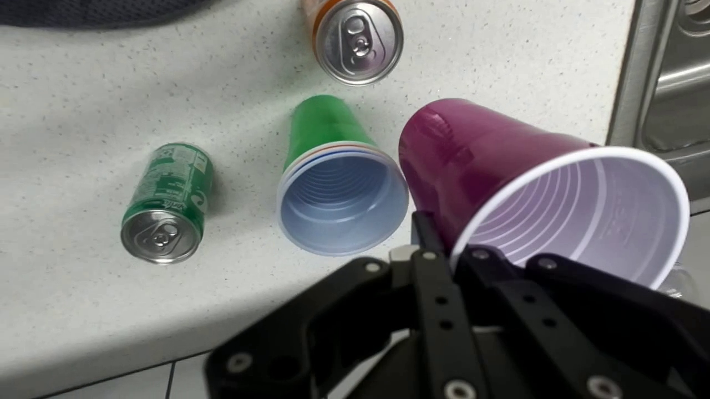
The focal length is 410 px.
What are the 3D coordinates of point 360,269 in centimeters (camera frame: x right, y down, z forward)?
(0.1, 2.0, 11.9)

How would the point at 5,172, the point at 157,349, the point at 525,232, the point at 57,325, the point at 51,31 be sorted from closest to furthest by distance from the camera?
the point at 525,232, the point at 51,31, the point at 5,172, the point at 57,325, the point at 157,349

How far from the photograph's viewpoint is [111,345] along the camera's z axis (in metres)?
0.534

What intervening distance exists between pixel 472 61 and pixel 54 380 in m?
0.669

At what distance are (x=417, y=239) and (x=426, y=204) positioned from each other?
2.4 cm

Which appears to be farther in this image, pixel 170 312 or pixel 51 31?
pixel 170 312

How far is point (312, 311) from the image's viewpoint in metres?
0.101

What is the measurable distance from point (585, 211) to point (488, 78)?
23.4cm

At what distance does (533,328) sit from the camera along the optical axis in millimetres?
88

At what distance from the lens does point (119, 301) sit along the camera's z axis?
19.19 inches

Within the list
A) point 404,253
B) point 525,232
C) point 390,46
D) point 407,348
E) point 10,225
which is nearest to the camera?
point 407,348

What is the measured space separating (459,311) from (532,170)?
0.178 ft

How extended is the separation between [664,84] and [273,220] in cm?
44.9

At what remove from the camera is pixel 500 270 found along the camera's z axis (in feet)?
0.393

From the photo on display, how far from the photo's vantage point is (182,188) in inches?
12.61

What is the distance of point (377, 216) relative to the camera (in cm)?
31.4

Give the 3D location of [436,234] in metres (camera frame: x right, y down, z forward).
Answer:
(0.028, 0.012, 0.147)

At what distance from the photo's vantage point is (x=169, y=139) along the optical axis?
1.219 ft

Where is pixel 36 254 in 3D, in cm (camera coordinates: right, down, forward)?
(-33.6, 5.7, 42.6)

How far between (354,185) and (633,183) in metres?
0.206

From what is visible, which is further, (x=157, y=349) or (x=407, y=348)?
(x=157, y=349)

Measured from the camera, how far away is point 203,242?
453 millimetres

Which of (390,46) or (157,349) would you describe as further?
(157,349)
